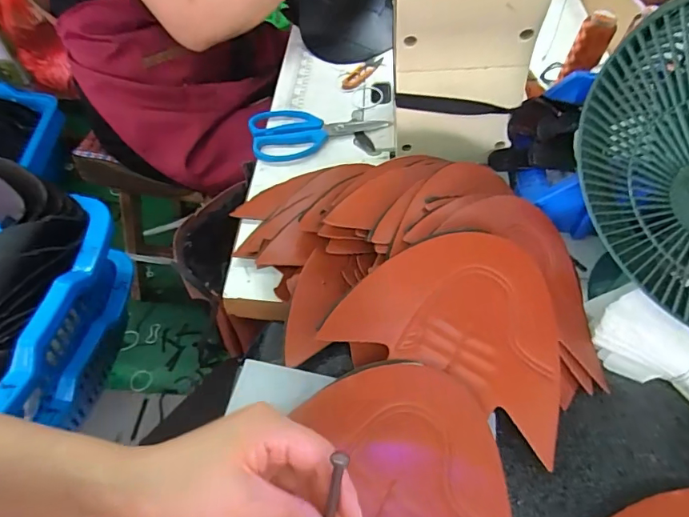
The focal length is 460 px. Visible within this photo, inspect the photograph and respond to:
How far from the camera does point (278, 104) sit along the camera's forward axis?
64.7cm

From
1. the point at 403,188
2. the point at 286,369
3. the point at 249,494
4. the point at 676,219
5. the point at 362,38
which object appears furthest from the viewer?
the point at 362,38

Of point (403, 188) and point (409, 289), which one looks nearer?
point (409, 289)

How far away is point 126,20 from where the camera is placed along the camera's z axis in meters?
0.701

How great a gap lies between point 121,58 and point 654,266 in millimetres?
787

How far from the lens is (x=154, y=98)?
29.73 inches

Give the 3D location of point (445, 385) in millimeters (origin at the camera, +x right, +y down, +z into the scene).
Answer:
(76, 96, 350)

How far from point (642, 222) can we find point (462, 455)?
0.212m

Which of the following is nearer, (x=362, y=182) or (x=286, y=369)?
(x=286, y=369)

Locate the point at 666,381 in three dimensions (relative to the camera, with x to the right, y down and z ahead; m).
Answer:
(0.284, 0.109, 0.409)

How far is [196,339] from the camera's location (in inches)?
48.23

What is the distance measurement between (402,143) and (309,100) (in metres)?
0.194

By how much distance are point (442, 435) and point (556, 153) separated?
0.333 meters

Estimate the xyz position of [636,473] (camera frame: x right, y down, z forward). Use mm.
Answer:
(227, 167, 360)

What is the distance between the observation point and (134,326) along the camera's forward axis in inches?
49.21

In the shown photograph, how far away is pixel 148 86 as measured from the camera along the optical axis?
751 mm

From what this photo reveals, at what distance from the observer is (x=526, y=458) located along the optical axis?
0.359m

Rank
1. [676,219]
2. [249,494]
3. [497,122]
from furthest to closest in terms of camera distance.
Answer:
1. [497,122]
2. [676,219]
3. [249,494]

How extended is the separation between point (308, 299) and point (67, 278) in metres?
0.414

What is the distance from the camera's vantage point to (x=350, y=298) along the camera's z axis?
1.218 feet

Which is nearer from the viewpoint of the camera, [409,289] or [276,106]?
[409,289]

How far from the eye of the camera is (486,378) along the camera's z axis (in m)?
0.356

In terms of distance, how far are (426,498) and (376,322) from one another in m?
0.128
